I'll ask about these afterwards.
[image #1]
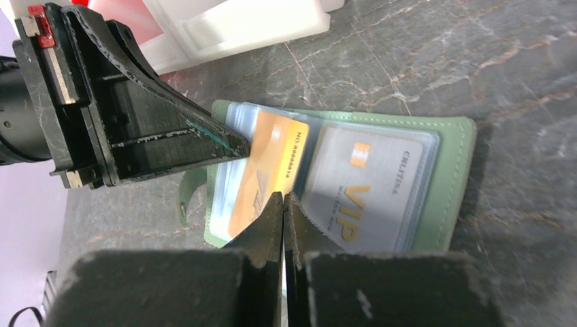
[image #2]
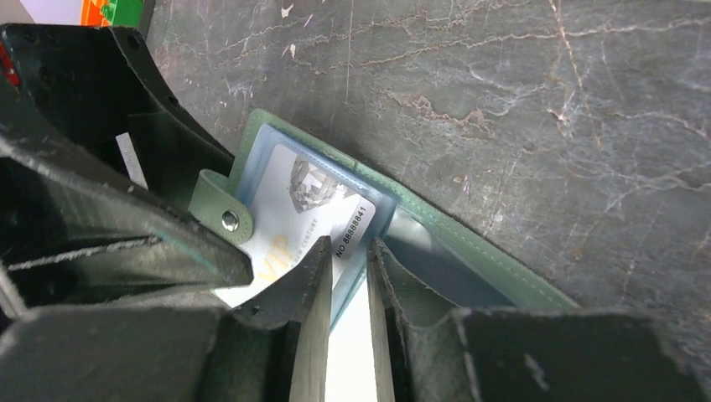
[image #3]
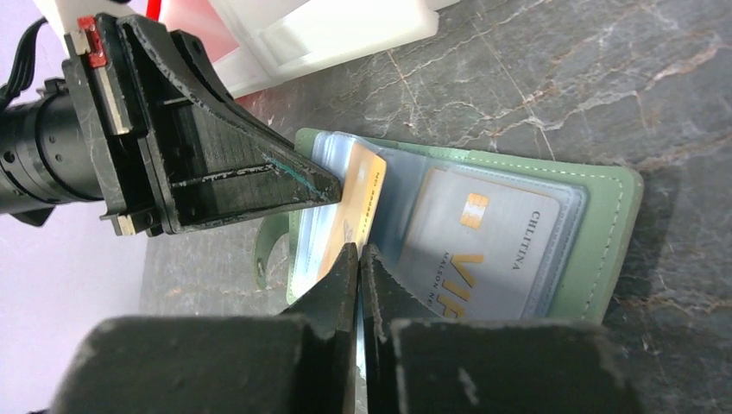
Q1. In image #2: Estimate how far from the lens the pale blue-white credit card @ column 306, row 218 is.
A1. Approximately 15.6 centimeters.

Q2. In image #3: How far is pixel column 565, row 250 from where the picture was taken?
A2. Approximately 10.4 centimeters.

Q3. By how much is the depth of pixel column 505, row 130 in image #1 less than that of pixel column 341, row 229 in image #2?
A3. 4.3 centimeters.

